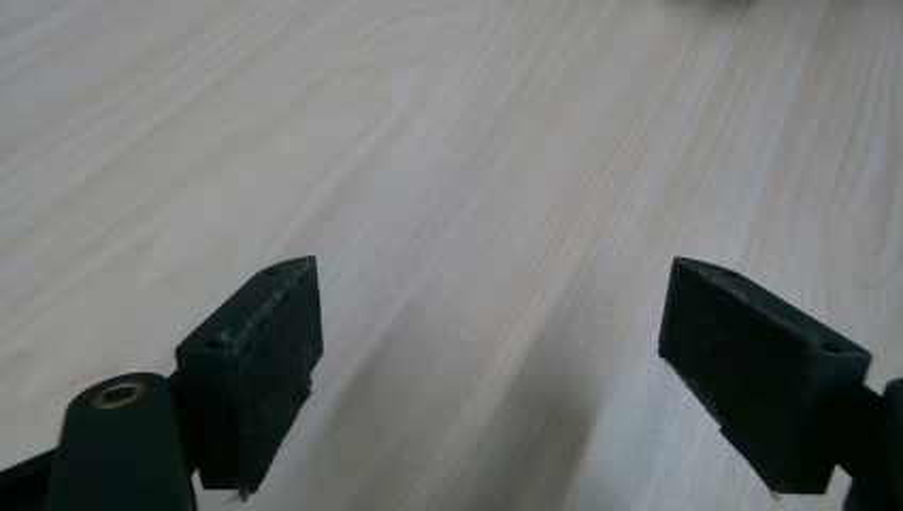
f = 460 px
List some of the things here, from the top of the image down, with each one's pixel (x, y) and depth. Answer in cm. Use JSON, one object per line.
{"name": "dark object", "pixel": [241, 380], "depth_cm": 7.7}
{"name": "dark object", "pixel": [782, 386], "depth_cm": 8.2}

